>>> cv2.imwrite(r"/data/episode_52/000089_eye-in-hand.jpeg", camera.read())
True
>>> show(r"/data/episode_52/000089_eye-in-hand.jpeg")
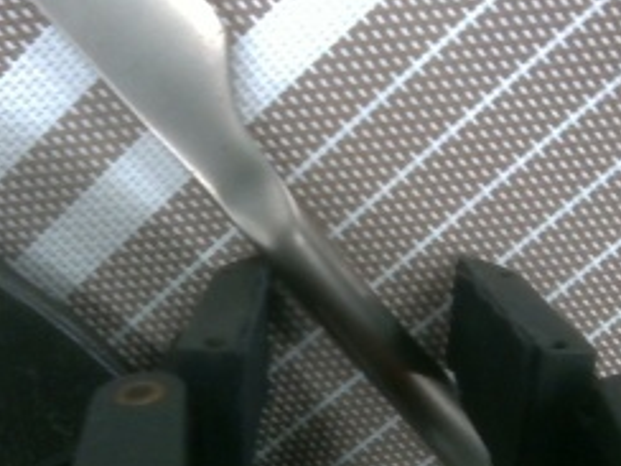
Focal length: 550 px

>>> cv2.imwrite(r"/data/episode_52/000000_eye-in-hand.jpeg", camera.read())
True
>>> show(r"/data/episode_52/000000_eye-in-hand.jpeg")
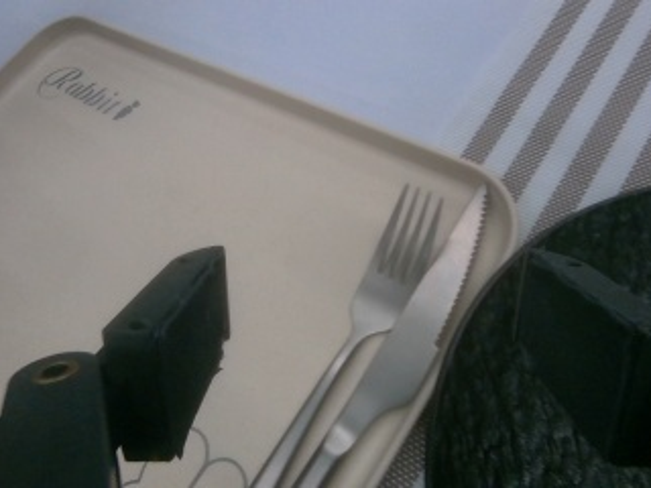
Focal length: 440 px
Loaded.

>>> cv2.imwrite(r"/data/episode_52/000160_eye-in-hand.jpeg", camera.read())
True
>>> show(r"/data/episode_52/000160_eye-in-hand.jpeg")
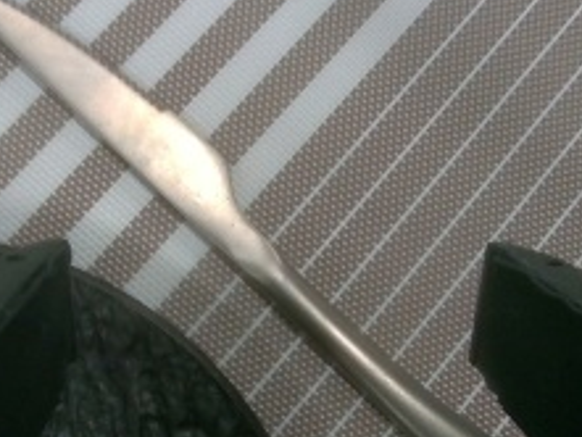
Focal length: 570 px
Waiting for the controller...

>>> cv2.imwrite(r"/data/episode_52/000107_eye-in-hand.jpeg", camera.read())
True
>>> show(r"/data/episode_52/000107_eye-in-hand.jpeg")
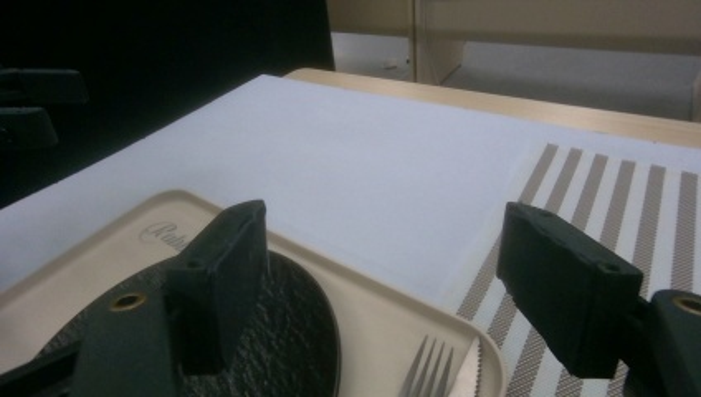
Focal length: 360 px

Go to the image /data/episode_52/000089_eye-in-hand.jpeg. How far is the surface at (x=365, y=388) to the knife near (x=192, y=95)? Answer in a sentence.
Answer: As the crow flies, the surface at (x=365, y=388) to the knife near (x=192, y=95) is 6.5 cm.
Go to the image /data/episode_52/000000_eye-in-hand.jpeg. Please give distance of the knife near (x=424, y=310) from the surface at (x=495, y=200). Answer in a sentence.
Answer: The segment joining the knife near (x=424, y=310) and the surface at (x=495, y=200) has a length of 5.7 cm.
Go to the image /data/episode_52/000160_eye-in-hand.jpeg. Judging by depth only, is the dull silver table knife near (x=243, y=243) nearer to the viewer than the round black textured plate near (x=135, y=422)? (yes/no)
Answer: No
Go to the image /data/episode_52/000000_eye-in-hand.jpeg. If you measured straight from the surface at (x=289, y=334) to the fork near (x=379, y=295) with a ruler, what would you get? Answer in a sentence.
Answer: The fork near (x=379, y=295) lies at a distance from the surface at (x=289, y=334) of about 4.3 cm.
